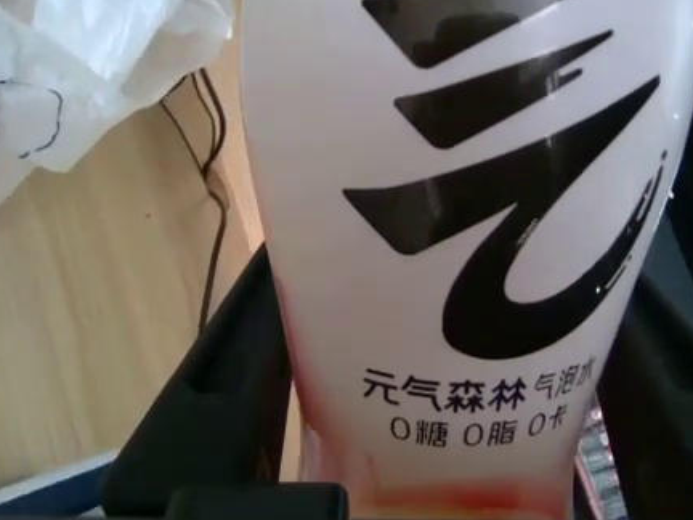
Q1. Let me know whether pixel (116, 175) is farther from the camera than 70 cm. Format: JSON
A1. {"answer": false}

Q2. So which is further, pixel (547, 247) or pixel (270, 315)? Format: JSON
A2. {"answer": "pixel (270, 315)"}

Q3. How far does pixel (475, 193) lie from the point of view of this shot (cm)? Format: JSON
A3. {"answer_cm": 6.1}

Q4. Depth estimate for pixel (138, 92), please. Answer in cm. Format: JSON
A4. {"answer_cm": 27.1}

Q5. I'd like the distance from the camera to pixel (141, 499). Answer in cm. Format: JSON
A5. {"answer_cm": 6.9}

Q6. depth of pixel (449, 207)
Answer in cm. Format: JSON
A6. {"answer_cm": 6.2}

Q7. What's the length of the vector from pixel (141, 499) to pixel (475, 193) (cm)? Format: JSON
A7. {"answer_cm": 5.6}

